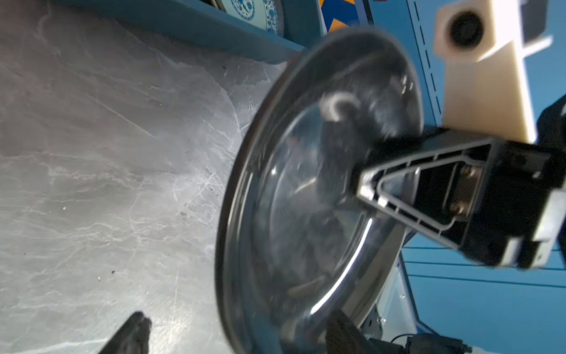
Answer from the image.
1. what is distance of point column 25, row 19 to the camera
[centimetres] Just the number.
15.8
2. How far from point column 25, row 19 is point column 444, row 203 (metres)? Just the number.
0.293
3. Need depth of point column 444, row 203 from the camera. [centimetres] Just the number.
18.6
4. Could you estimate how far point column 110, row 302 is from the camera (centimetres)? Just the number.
18.5
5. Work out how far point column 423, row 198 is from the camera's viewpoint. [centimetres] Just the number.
19.2
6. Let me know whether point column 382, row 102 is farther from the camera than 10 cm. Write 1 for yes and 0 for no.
1
